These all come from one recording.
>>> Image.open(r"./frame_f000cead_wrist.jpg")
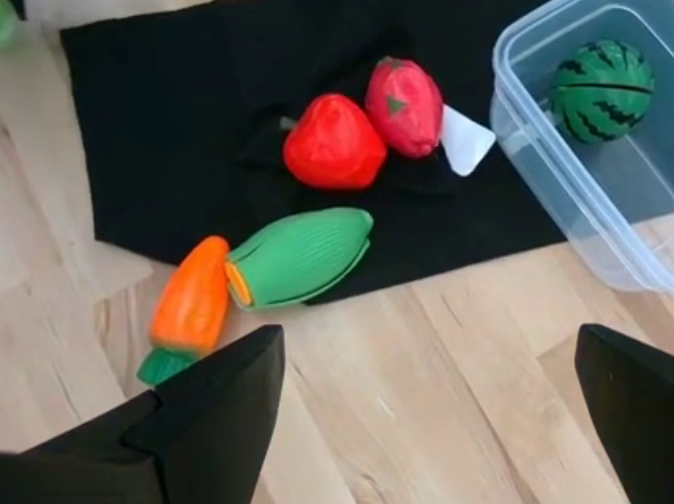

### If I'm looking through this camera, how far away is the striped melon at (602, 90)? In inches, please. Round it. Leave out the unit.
11

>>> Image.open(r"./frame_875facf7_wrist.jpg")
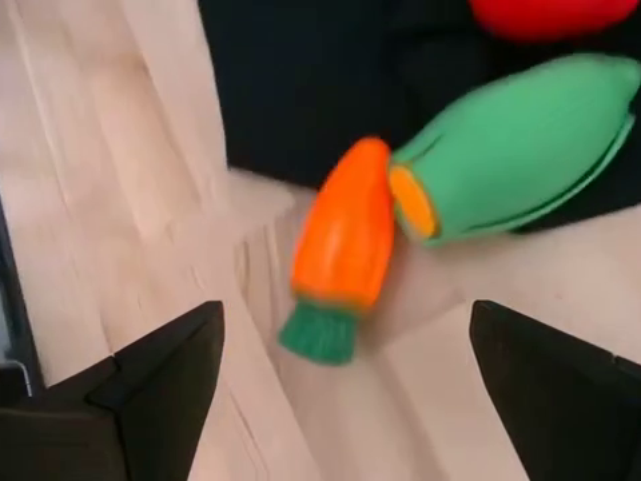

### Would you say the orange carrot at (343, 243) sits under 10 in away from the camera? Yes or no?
Yes.

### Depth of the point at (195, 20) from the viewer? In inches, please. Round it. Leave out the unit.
10

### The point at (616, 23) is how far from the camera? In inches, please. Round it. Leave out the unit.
6

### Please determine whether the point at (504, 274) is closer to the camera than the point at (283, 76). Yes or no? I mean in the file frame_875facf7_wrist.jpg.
Yes.

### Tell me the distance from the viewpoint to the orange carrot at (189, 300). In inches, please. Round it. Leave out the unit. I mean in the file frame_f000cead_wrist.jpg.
12

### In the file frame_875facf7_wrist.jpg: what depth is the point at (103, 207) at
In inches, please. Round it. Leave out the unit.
10

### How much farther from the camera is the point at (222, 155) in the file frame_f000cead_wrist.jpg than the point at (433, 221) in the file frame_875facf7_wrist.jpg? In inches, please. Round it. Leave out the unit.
8

